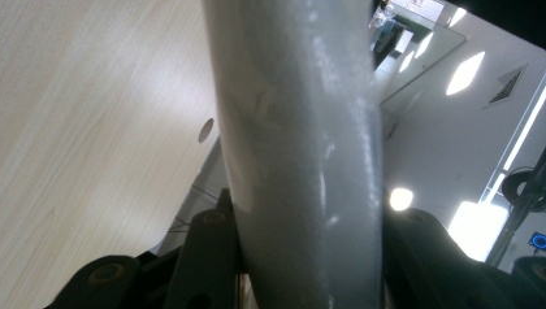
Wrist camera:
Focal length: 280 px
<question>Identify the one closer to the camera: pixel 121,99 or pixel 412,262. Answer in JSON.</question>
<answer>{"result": "pixel 412,262"}</answer>
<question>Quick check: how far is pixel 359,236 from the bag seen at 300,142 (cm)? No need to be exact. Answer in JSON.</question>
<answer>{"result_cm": 3}</answer>
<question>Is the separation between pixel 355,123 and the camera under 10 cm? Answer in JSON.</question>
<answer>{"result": true}</answer>
